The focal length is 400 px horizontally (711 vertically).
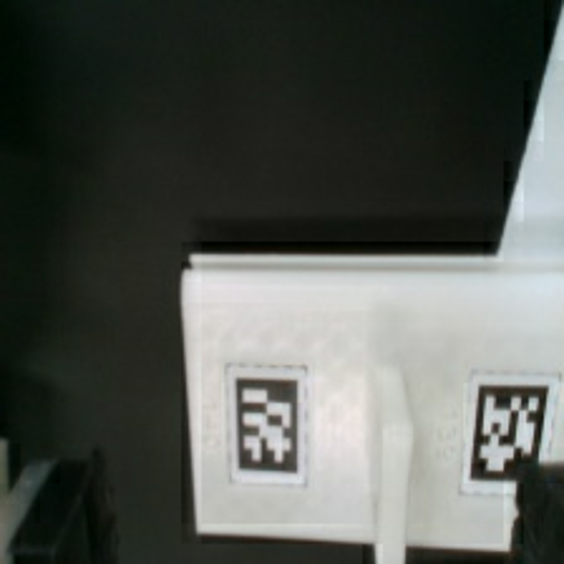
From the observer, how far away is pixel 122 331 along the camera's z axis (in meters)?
0.139

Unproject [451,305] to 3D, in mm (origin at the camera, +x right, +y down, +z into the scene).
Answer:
(48, 5, 115)

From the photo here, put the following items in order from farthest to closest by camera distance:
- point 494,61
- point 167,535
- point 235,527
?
point 167,535 > point 235,527 > point 494,61

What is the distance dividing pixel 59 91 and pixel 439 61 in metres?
0.114

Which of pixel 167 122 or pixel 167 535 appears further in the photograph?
pixel 167 535

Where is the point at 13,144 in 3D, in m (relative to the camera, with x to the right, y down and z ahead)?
(-0.087, -0.024, 0.127)

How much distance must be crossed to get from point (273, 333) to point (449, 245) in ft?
0.186

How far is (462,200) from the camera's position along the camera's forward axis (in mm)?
120

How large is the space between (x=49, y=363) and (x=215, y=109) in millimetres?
82

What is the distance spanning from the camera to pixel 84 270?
0.135 meters

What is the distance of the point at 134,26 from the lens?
117 mm

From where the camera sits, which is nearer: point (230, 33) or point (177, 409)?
point (230, 33)

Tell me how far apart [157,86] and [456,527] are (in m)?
0.123

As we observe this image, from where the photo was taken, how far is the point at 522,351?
11.6 cm

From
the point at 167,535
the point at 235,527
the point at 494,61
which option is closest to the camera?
the point at 494,61

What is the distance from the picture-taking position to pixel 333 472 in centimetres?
12.8

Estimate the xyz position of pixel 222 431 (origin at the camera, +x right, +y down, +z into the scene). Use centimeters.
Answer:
(-2.0, 2.8, 12.8)

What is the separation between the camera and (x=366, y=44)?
113 mm

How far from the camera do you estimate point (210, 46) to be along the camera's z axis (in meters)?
0.117

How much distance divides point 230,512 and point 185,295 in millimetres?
45

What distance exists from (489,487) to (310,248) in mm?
70

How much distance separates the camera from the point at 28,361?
0.472ft

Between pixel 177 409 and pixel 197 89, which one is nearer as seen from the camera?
pixel 197 89
